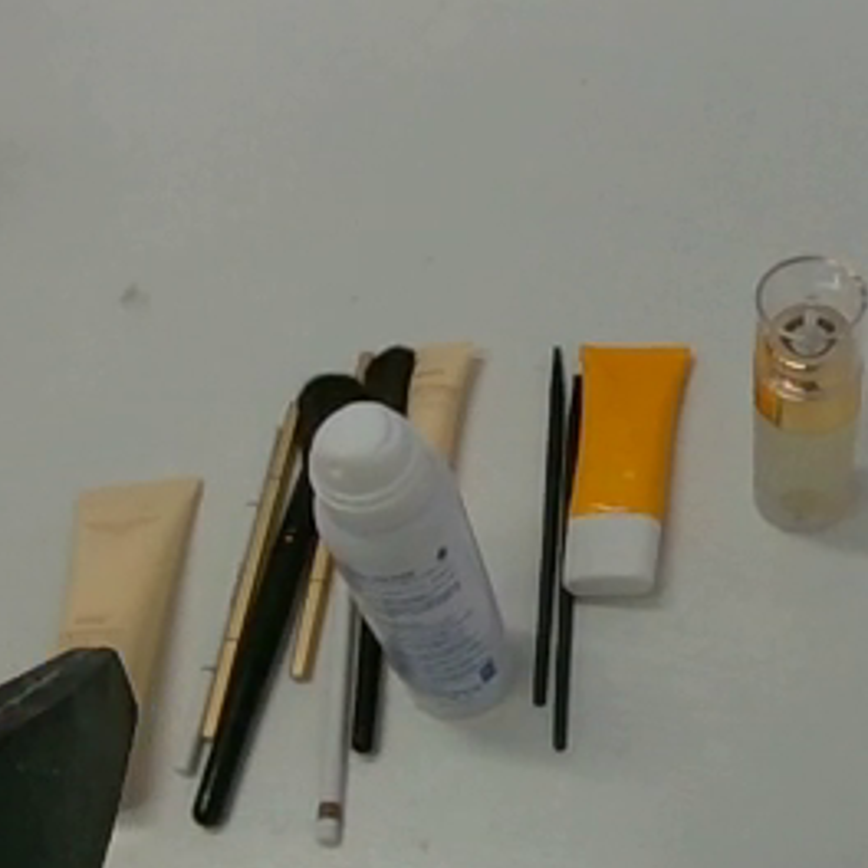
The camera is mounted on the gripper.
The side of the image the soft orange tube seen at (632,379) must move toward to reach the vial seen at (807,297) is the right.
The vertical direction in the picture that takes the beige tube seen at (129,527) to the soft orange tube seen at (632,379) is up.
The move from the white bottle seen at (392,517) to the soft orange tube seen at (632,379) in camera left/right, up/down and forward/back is 82mm to the right, 52mm up and 163mm forward.
